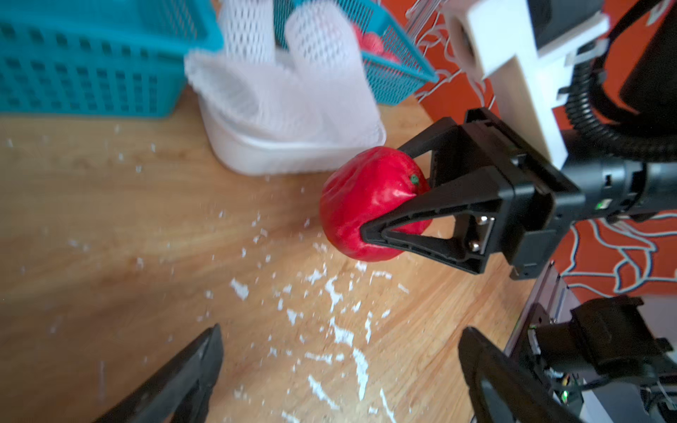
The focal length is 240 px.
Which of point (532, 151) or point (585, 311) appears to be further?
point (585, 311)

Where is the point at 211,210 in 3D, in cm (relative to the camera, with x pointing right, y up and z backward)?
(-13.0, -0.6, -23.5)

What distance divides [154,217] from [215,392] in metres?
0.142

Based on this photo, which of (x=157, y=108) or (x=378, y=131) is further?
(x=378, y=131)

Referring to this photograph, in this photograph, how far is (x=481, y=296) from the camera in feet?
1.274

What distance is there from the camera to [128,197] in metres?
0.205

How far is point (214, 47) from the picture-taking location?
20.3cm

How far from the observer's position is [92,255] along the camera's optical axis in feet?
0.573

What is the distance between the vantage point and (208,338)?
87mm

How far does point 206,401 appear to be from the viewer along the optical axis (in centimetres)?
8.6

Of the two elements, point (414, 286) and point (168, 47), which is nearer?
point (168, 47)

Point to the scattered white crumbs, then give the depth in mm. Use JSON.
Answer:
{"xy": [337, 300], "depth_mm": 257}

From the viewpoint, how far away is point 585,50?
4.73 inches

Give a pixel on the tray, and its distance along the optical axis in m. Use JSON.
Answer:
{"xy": [278, 157], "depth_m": 0.257}

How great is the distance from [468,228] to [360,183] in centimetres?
7.8

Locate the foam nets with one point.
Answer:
(286, 73)

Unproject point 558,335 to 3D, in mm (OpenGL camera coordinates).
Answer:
(331, -188, -364)

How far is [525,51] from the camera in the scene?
0.115 m

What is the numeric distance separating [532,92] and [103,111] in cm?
33.6

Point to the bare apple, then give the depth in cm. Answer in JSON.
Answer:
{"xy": [351, 208], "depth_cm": 17.0}

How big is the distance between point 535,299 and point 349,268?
435 mm
